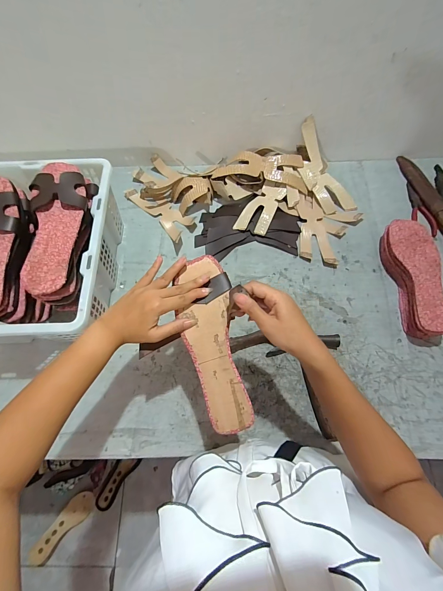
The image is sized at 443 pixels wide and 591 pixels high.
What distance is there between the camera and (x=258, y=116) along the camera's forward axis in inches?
25.17

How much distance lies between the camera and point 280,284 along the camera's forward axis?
623 mm

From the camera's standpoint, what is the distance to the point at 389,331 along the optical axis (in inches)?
22.37

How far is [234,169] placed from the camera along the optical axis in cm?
66.6

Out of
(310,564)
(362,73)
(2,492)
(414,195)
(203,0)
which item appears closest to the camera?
(310,564)

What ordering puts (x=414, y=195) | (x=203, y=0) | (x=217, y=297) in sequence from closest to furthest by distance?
(x=217, y=297) < (x=203, y=0) < (x=414, y=195)

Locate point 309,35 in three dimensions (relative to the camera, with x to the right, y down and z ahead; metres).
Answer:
(0.160, -0.471, 0.512)

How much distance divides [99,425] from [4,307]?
0.257 metres

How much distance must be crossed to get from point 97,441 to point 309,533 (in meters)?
0.420

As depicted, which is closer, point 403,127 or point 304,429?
point 304,429

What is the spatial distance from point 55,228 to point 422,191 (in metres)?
0.798

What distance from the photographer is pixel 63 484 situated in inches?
42.95

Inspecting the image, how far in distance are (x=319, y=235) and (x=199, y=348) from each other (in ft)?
1.408

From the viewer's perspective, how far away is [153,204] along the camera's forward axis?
716mm

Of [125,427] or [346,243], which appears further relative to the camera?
[346,243]

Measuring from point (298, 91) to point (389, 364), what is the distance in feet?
1.940

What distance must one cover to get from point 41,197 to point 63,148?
35.6 centimetres

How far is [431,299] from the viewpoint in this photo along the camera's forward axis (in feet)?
1.748

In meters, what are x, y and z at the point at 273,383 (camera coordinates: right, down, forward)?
(0.099, 0.167, 0.538)

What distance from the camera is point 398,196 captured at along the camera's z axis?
0.704m

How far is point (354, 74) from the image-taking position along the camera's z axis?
1.878 ft

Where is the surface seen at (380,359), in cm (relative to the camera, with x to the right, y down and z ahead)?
(30.9, 12.4, 55.0)

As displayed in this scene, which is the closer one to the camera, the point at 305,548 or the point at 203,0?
the point at 305,548
